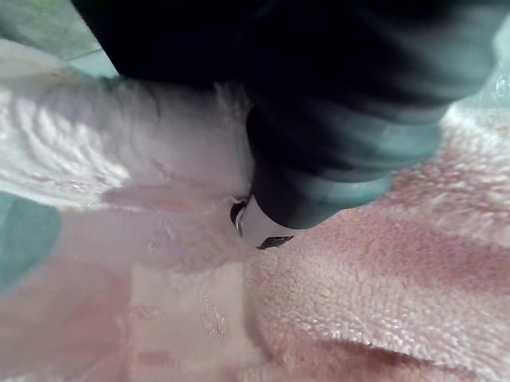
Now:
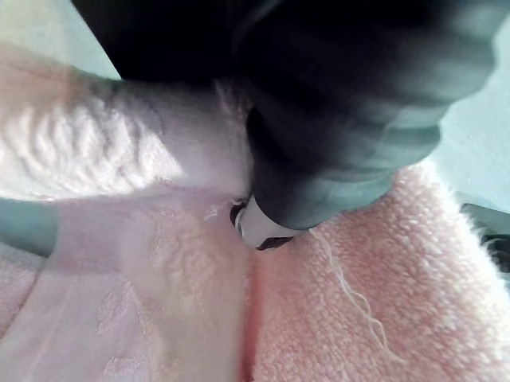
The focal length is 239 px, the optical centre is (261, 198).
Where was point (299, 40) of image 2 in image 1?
on the gripper
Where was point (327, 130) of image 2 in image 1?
on the gripper
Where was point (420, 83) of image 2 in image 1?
on the gripper
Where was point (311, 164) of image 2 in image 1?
on the gripper
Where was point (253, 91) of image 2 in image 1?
on the gripper
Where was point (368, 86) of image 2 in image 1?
on the gripper
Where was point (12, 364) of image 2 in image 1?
out of view
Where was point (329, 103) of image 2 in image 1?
on the gripper
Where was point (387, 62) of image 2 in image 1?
on the gripper
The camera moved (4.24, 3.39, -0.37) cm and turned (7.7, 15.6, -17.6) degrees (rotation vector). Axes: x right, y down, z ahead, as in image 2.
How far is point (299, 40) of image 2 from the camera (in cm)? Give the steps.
Same point in image 1: it moves with the camera, so can't triangulate
Estimated depth ≈ 4.8 cm
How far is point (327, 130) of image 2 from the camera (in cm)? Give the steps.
Same point in image 1: it moves with the camera, so can't triangulate
Estimated depth ≈ 5.4 cm
